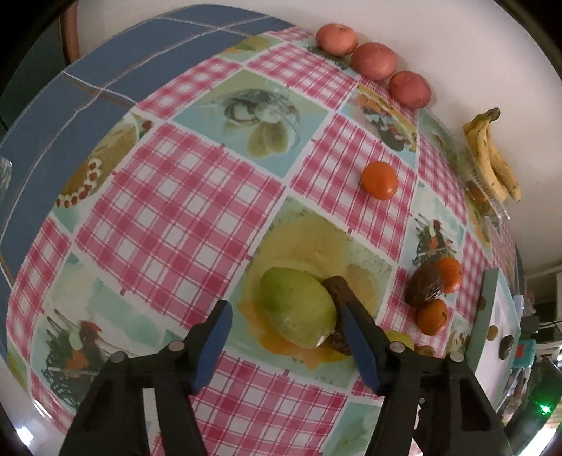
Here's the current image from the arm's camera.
The real-world width of the green fruit located at x=299, y=307 is close to 3.6 cm.
At its longest, the green fruit located at x=299, y=307 measures roughly 5.1 cm.
